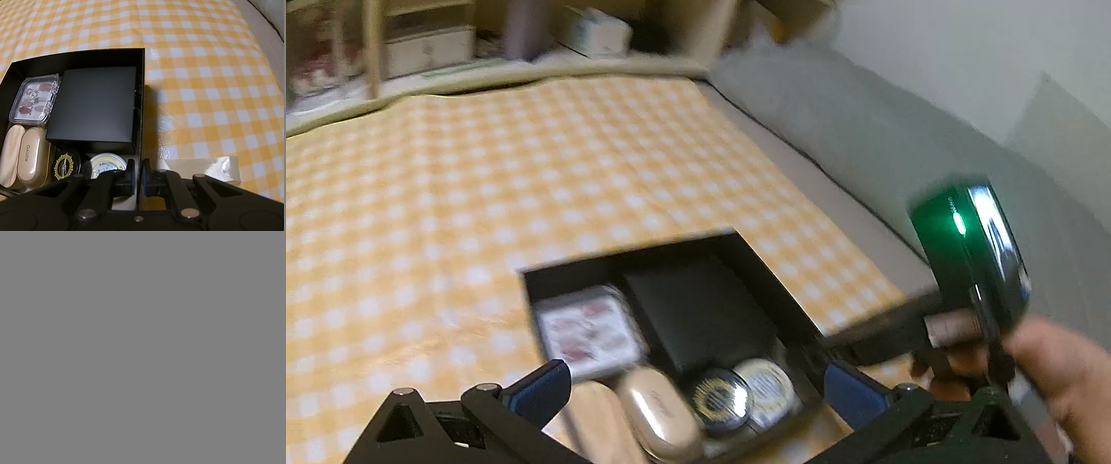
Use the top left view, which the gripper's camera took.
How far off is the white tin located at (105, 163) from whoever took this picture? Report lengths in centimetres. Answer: 17.8 cm.
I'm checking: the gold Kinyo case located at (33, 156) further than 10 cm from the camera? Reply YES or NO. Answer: YES.
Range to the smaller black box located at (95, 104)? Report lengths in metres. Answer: 0.185 m.
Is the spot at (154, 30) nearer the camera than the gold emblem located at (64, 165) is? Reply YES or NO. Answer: NO.
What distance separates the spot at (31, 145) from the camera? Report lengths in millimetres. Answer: 168 mm.
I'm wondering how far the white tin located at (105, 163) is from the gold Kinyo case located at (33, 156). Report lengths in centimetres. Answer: 8.2 cm.
